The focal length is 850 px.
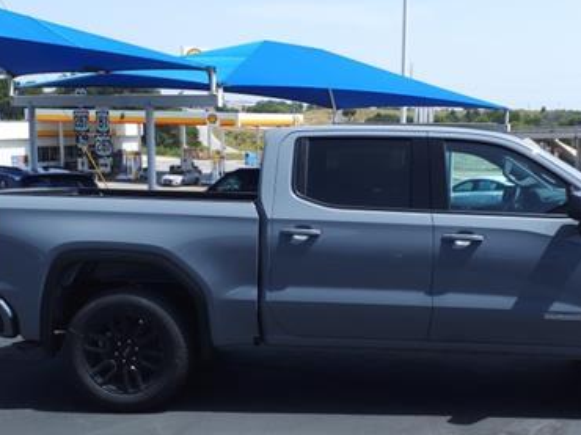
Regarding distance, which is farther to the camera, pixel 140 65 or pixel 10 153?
pixel 10 153

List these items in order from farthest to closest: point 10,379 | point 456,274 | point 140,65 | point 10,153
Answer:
1. point 10,153
2. point 140,65
3. point 10,379
4. point 456,274

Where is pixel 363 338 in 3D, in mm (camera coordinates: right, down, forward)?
(472, 783, 5480)

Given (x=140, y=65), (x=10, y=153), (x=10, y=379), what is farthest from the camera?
(x=10, y=153)

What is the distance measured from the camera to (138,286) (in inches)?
230

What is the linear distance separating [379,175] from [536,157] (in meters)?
1.02

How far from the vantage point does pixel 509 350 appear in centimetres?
536

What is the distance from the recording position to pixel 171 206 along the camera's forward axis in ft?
18.5

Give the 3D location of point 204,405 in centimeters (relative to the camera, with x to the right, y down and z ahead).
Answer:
(-58, 129, 588)

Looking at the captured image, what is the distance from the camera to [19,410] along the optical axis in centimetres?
592

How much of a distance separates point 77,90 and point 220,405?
50.0 feet

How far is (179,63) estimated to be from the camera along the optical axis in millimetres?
12708

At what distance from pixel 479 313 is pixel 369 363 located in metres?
1.71

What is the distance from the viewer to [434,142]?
5.52 m

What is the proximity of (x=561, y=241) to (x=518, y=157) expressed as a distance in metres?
0.61

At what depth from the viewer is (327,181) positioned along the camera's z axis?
220 inches

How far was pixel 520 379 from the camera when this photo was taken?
6308mm

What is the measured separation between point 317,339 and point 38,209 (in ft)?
6.66

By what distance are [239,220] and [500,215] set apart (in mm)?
1670

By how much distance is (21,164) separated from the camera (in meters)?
49.6

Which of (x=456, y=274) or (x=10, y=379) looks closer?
(x=456, y=274)

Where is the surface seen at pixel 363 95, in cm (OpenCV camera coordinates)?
(160, -268, 1866)

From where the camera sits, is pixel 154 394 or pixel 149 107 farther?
pixel 149 107
